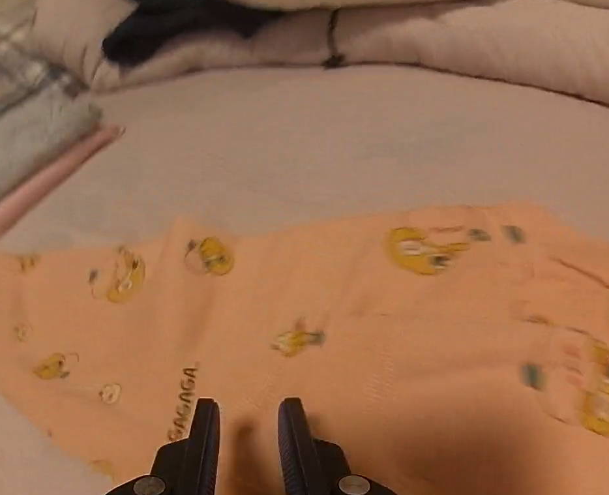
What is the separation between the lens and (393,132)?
0.282m

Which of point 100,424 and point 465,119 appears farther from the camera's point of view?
point 465,119

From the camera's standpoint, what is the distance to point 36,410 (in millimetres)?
167

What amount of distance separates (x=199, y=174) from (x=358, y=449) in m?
0.234

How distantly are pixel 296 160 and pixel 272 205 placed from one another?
5.0cm

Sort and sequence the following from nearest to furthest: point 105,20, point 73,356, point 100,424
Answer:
point 100,424
point 73,356
point 105,20

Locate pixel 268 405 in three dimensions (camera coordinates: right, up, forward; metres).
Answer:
(-0.013, -0.060, 0.144)

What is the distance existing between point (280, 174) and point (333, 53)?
204 millimetres

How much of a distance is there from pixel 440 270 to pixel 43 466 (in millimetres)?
210

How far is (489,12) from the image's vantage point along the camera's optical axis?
29.2 cm

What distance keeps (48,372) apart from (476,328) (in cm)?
22.0

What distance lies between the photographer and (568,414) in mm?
113

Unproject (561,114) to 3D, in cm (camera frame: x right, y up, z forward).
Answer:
(20.9, 11.4, 26.4)

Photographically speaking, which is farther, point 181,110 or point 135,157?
point 181,110

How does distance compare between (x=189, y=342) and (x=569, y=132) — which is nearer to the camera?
(x=189, y=342)

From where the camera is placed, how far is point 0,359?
0.200m

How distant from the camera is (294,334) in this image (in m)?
0.166

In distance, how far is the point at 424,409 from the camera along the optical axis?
12.8 cm

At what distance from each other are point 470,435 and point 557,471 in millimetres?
36

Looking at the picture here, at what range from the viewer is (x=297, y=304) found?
0.582 feet

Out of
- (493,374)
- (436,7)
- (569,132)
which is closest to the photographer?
(493,374)

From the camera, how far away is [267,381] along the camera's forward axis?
152 mm

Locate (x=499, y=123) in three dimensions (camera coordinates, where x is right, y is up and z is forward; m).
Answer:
(0.147, 0.096, 0.267)
